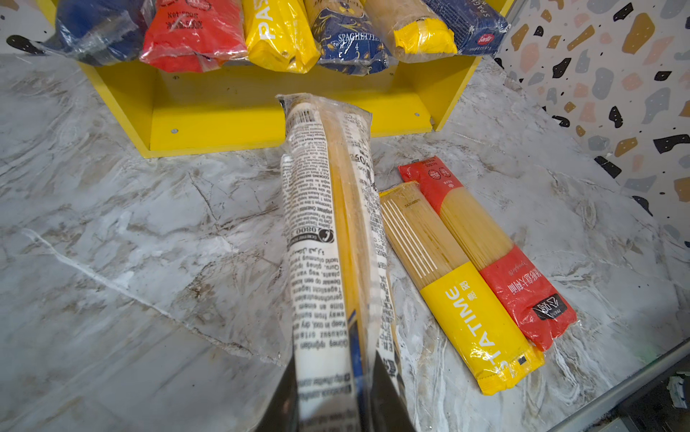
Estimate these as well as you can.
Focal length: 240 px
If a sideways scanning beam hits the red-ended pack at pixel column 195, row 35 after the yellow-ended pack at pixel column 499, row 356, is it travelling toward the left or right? Left
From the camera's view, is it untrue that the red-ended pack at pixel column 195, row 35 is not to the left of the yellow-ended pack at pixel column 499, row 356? Yes
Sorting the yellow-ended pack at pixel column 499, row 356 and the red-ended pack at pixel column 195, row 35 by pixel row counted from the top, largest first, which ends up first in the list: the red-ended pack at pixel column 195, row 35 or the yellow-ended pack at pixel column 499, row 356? The yellow-ended pack
